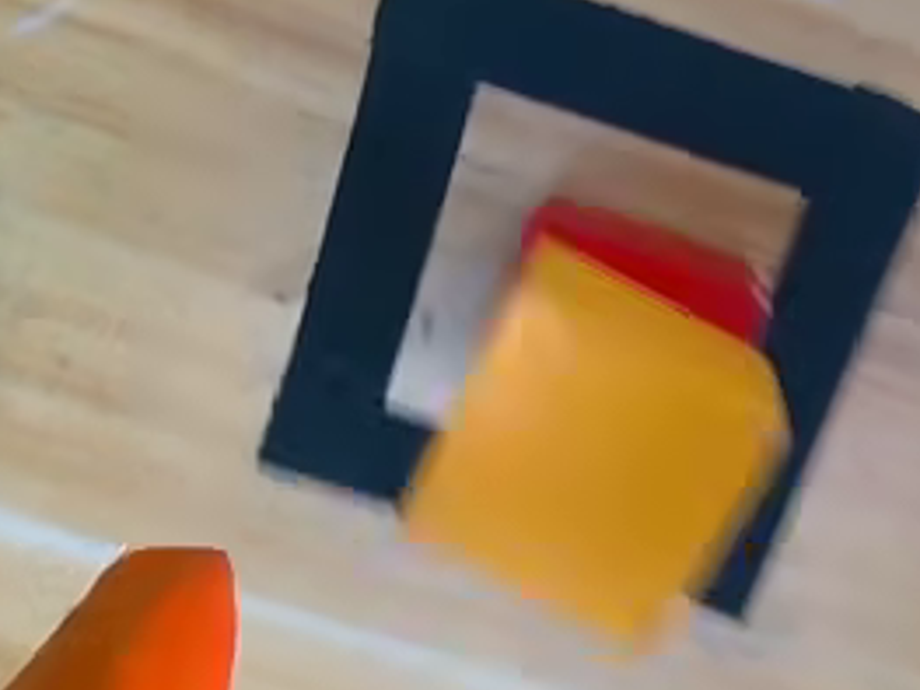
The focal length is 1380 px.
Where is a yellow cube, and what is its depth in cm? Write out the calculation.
Pixel: (613, 443)
Opposite edges: (532, 593), (681, 308)
Apparent size = √((681 − 532)² + (593 − 308)²) = 322 px
Physical size ≈ 4.6 cm
Depth = focal length × physical size / apparent size = 1380 × 4.6 / 322 = 19.7 cm
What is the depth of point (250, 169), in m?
0.252
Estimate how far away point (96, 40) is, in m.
0.246
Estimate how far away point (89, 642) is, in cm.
11.8
